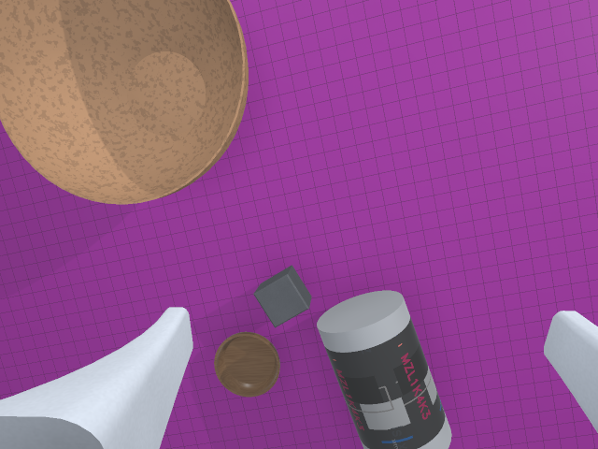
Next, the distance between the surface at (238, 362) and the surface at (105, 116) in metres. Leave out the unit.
0.24
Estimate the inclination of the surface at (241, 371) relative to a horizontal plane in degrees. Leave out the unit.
0
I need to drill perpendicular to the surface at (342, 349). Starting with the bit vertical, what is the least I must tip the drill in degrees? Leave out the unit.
33
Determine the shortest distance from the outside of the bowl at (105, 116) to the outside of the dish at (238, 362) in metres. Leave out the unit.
0.13
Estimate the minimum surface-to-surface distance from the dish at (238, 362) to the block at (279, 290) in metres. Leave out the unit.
0.02
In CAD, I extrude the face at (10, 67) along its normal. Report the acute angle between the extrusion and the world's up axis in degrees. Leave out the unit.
78
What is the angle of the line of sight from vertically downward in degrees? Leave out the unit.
9
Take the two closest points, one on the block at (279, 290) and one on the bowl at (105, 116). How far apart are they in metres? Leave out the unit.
0.10
